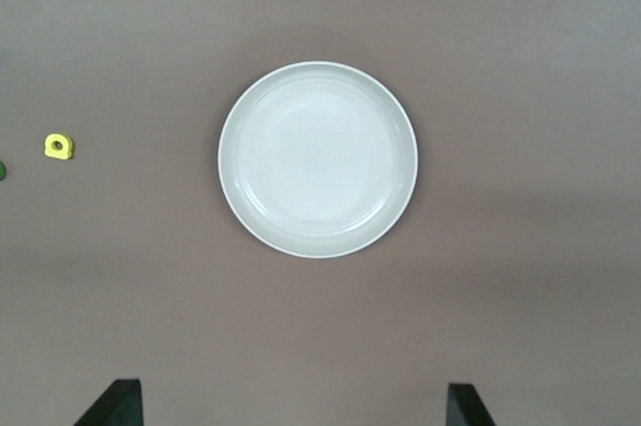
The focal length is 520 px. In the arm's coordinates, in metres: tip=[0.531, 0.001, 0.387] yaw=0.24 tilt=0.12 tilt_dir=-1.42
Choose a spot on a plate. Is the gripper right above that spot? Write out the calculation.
Plate: pixel (317, 160)
Spot straight below the gripper: (322, 178)
Error right in the picture ≈ -0.005 m
Error up in the picture ≈ 0.019 m
Picture right, in the arm's axes = (cos(yaw), sin(yaw)) = (cos(0.24), sin(0.24)) = (0.971, 0.238)
Picture up, in the arm's axes = (-sin(yaw), cos(yaw)) = (-0.238, 0.971)
Move = error right × picture right + error up × picture up = -0.005 × (0.971, 0.238) + 0.019 × (-0.238, 0.971) = (-0.009, 0.017) m
Target = tip + move = (0.531, 0.001) + (-0.009, 0.017) = (0.522, 0.018) m
Length of the move = √((-0.009)² + 0.017²) = 0.019 m
Lined up (within 0.02 m)? 0.019 < 0.02, so yes
